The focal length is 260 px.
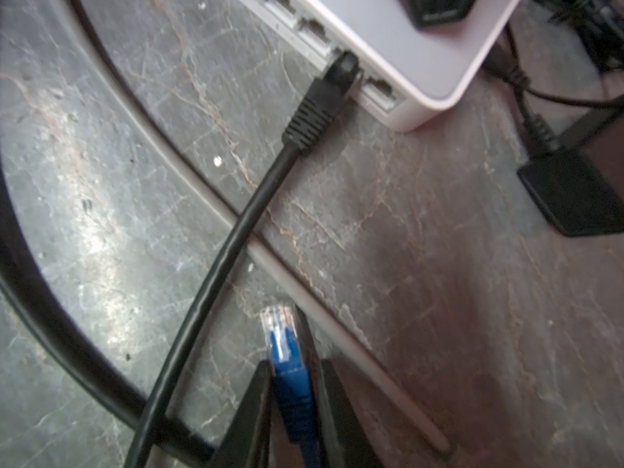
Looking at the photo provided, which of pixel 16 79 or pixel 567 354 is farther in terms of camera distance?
pixel 567 354

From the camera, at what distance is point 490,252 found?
0.398 ft

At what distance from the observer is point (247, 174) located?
0.096 metres

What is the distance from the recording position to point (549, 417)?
12.9cm

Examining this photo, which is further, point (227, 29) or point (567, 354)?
point (567, 354)

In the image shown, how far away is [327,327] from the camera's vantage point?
0.339 feet

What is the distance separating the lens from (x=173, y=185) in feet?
0.293

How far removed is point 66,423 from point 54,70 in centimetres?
11.1

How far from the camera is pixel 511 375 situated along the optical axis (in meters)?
0.124

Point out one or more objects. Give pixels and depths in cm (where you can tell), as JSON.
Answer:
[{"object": "port", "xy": [377, 87], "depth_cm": 9.4}, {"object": "black cable", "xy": [315, 109]}, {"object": "blue plug", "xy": [287, 352], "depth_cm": 9.1}]

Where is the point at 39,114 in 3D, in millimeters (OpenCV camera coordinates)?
(-91, -37, 79)

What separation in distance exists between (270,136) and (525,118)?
10.8 centimetres

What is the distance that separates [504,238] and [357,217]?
6.8 centimetres

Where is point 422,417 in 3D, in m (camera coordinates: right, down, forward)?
(0.045, 0.070, 0.114)

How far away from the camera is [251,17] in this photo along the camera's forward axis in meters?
0.095

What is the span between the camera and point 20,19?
0.077m

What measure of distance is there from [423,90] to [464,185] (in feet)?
0.159

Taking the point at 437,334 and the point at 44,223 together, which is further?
the point at 437,334
